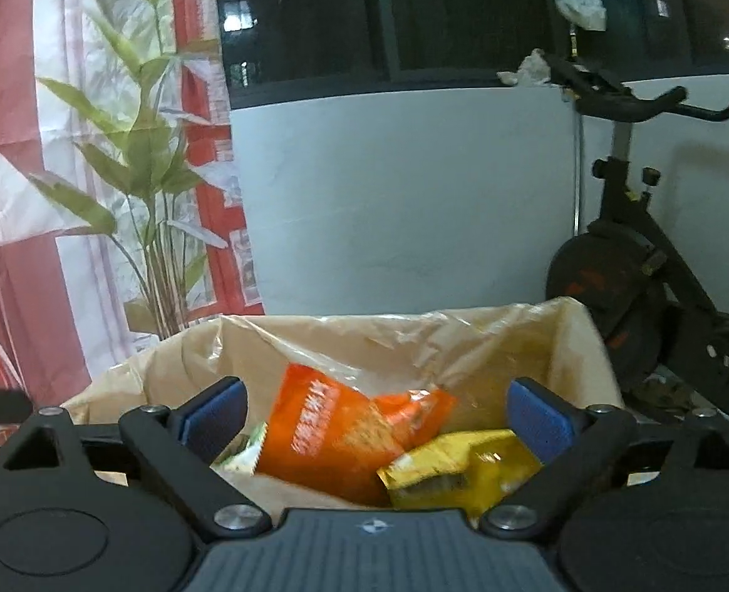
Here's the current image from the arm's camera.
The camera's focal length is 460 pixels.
Straight-line distance, pixel x=456, y=116 to the thin plastic bag near x=380, y=336: 1.112 m.
The thin plastic bag near x=380, y=336 appears at a camera distance of 0.348 m.
The picture puts pixel x=312, y=182 at a depth of 1.155 m.
The camera depth at pixel x=378, y=232 is 1.248 m.
From the lens, pixel x=354, y=271 is about 1.240 m away.
From the camera's viewpoint, the closer of pixel x=612, y=248 and pixel x=701, y=392 is pixel x=701, y=392.
The z-distance from the camera to pixel x=468, y=61 is 1.371 m.
